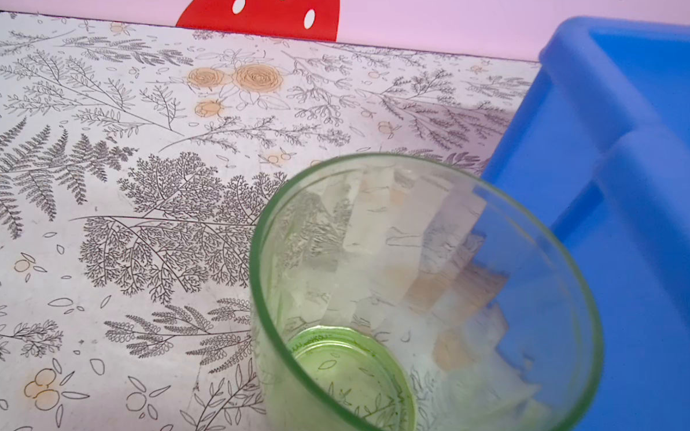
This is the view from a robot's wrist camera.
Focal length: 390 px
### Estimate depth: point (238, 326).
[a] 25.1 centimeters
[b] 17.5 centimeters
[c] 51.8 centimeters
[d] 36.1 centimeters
b

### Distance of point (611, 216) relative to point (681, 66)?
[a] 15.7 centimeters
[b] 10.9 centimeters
b

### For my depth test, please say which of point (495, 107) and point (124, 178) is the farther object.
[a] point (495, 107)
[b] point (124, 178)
a

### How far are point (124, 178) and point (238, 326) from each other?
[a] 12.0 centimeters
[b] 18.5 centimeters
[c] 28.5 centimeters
a

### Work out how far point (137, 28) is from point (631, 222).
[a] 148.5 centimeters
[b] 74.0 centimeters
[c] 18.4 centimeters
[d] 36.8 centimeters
d

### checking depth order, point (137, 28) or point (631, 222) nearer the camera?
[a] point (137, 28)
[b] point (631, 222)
b

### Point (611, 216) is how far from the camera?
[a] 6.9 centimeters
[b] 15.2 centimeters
b

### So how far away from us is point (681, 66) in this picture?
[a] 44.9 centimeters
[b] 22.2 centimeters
b

